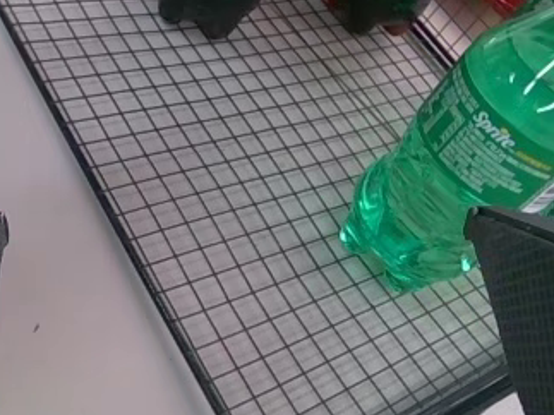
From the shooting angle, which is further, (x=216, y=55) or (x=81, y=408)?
(x=216, y=55)

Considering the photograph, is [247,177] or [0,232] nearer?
[0,232]

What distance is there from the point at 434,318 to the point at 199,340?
0.115m

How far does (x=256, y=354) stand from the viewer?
10.32 inches

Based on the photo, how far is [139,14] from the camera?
0.352 m

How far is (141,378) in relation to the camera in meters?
0.235

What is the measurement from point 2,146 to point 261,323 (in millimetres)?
126

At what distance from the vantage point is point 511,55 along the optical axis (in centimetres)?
24.2

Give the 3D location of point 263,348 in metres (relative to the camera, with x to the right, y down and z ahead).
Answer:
(-0.006, 0.055, 0.265)

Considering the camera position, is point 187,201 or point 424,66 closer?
point 187,201

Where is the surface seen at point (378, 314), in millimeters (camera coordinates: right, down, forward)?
(42, 46, 302)

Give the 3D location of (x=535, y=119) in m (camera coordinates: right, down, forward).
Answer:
(0.085, -0.029, 0.238)

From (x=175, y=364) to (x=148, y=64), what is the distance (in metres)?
0.158

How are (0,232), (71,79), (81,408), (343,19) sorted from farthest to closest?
(343,19), (71,79), (81,408), (0,232)

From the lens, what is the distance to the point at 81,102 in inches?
11.65

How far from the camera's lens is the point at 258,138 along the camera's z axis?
0.335m

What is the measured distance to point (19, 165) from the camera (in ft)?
0.859

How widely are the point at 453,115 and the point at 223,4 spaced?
0.471 feet

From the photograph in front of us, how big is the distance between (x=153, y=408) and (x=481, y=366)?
150 millimetres

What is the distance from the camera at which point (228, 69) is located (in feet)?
1.170

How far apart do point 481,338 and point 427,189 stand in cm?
8.6

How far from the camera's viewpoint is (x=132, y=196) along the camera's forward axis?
278mm

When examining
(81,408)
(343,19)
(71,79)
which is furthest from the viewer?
(343,19)
